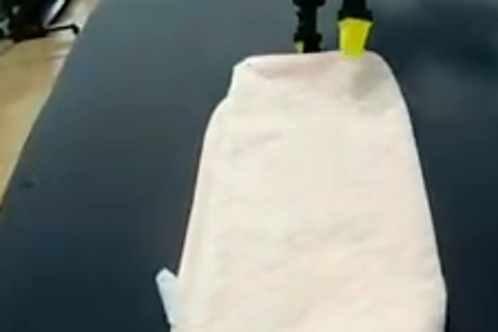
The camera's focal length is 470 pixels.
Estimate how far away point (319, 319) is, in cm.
29.3
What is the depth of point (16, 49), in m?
1.908
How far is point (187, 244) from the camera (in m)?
0.362
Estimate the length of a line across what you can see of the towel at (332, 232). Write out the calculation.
Physical size ≈ 19.1 cm
Opposite edges: (182, 259), (430, 215)
Apparent size = √((430 − 182)² + (259 − 215)²) = 252 px
